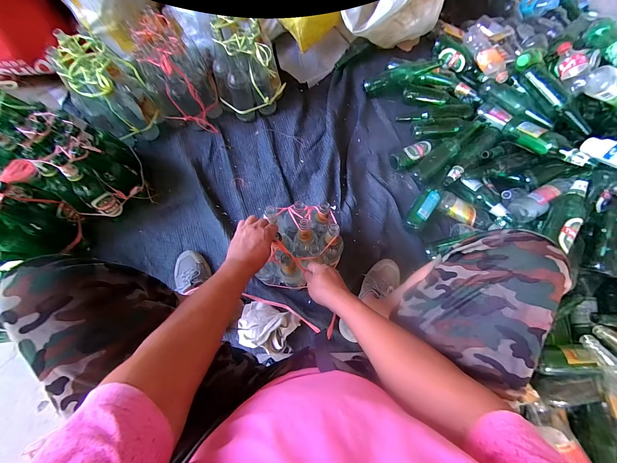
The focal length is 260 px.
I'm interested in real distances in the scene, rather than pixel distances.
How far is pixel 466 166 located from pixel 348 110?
465 mm

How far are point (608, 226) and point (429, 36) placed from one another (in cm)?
92.3

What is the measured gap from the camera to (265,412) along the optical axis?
27.3cm

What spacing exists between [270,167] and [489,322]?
76.1cm

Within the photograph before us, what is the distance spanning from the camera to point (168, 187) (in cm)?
90.1

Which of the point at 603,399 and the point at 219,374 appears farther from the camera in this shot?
the point at 603,399

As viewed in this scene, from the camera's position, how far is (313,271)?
56.6cm

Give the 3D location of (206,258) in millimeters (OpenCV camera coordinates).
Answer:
(-333, 90, 866)

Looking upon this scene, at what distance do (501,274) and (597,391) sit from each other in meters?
0.63

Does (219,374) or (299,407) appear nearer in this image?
(299,407)

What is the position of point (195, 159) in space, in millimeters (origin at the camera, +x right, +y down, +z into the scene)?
(-392, -249, 914)

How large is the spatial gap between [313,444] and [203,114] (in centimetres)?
97.7

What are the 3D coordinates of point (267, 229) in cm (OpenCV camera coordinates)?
(-8.4, -0.4, 54.7)

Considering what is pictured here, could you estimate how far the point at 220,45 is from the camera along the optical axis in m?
0.79

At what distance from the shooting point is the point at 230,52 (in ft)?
2.53

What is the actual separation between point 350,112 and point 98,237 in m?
0.99

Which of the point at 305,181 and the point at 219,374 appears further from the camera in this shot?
the point at 305,181

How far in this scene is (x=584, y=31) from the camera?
32.55 inches

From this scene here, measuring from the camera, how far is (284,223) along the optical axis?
73.8 centimetres

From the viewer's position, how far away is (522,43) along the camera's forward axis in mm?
948

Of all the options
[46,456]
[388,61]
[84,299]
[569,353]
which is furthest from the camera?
[388,61]

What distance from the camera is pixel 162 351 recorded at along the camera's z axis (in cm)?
31.0

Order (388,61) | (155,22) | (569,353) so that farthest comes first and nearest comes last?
(388,61), (155,22), (569,353)
